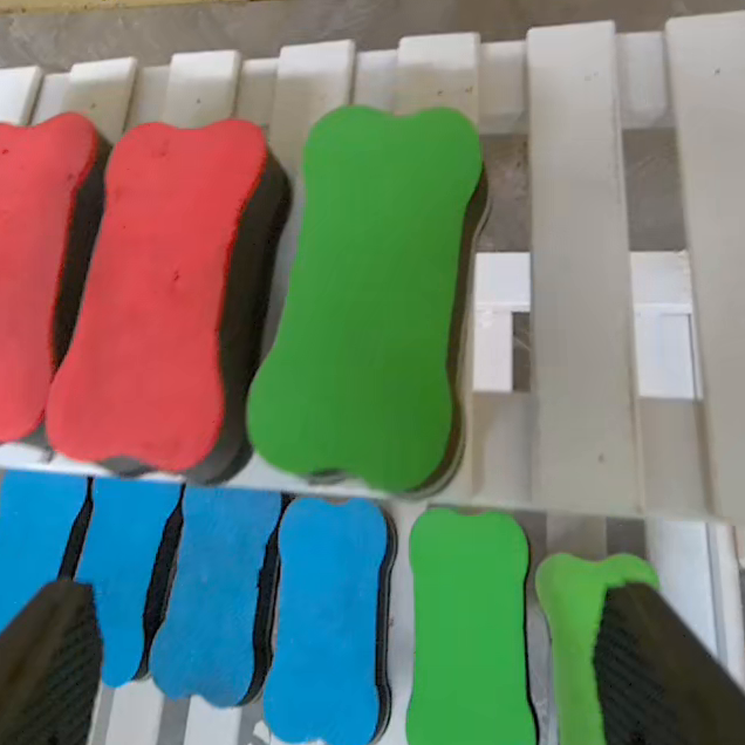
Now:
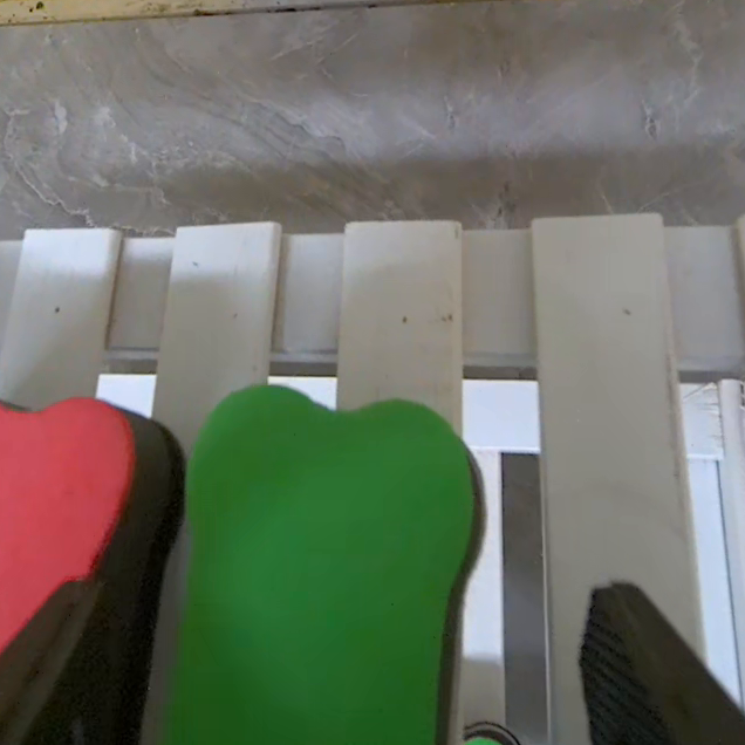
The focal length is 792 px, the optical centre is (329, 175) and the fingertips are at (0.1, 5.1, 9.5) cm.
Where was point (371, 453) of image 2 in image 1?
[418, 138]
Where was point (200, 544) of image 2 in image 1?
[305, 212]
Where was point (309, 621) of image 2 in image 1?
[379, 232]
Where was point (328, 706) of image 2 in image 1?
[393, 276]
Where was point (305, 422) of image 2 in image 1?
[375, 125]
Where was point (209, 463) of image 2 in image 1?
[311, 158]
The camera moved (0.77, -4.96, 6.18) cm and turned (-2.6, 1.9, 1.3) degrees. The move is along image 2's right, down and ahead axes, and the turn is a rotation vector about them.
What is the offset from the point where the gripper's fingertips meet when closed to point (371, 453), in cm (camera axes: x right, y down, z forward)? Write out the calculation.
Match in image 1: (418, 138)
Lens distortion: small
With the camera's turn undone = (418, 138) rotated by (2.6, -1.9, -1.3) degrees = (390, 100)
Shift in y = 100 - 453 = -353 px
Pixels from centre = 100 - 175 = -75 px
Depth = (focal length · move down - pixels from centre · move ahead) / shift = (792 · (-4.96) - (-75) · 6.18) / (-353) = (-3928.32 - (-463.5)) / (-353) = -3464.82 / (-353) = 9.8 cm
Right of the camera ≈ 0.5 cm
Down from the camera ≈ 3.2 cm
From the fingertips = (right, down, depth) - fingertips = (0.5, 3.2, 9.8) - (0.1, 5.1, 9.5) = (0.4, -1.9, 0.3) cm
Between the fingers? maybe
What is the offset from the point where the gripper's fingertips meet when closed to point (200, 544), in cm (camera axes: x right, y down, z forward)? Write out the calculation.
Match in image 1: (305, 212)
Lens distortion: small
With the camera's turn undone = (305, 212) rotated by (2.6, -1.9, -1.3) degrees = (279, 177)
Shift in y = 177 - 544 = -367 px
Pixels from centre = 177 - 175 = 2 px
Depth = (focal length · move down - pixels from centre · move ahead) / shift = (792 · (-4.96) - 2 · 6.18) / (-367) = (-3928.32 - 12.36) / (-367) = -3940.68 / (-367) = 10.7 cm
Right of the camera ≈ -1.7 cm
Down from the camera ≈ 4.7 cm
From the fingertips = (right, down, depth) - fingertips = (-1.7, 4.7, 10.7) - (0.1, 5.1, 9.5) = (-1.8, -0.4, 1.2) cm
Between the fingers? maybe
